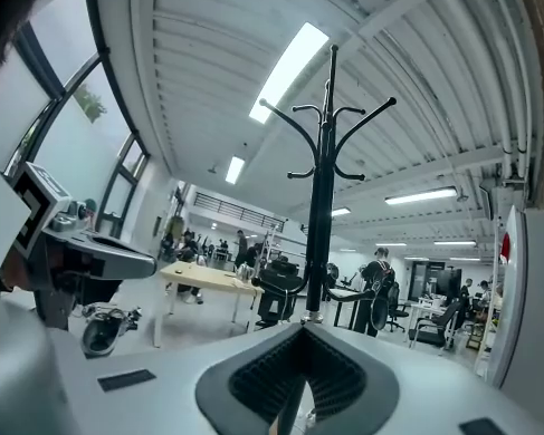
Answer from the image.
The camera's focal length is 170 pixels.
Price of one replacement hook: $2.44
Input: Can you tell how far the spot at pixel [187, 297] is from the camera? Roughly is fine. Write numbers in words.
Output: two hundred sixty-three centimetres
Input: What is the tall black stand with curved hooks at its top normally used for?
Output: Hanging coats and hats
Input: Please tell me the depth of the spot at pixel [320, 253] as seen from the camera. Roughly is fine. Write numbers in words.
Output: thirty-five centimetres
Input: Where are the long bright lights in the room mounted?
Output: The long bright lights are on the ceiling.
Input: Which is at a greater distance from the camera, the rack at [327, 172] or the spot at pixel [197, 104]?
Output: the spot at pixel [197, 104]
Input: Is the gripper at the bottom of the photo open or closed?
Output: It's hard to tell from this view whether the gripper is open or closed.
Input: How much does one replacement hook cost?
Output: $2.44
